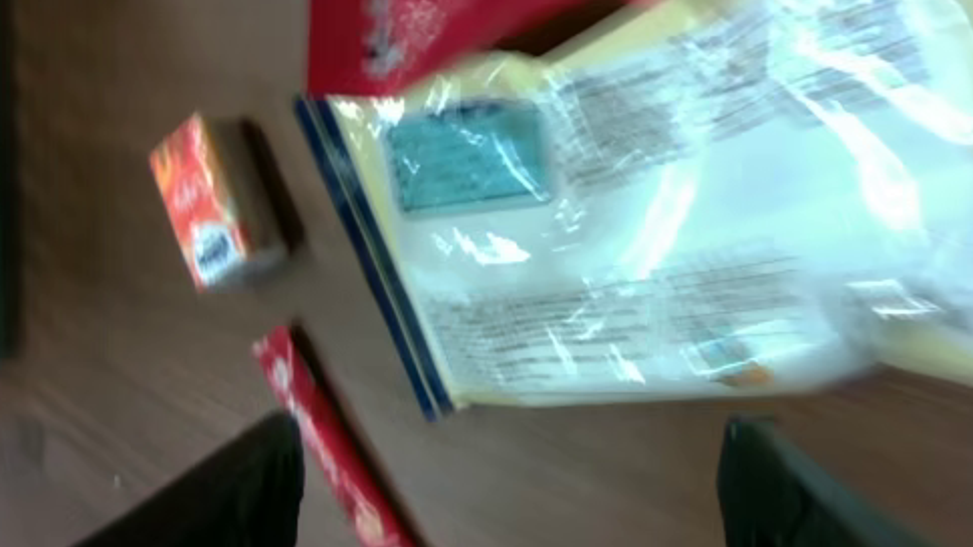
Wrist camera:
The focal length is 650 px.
Q: How much more must the gripper move forward for its fingers to be level with the red packet near (x=384, y=535)?
A: Around 14.0 centimeters to go.
Q: Need the left-right offset of the red packet near (x=384, y=535) wrt the fingertips.
A: Roughly 6.0 centimeters to the left.
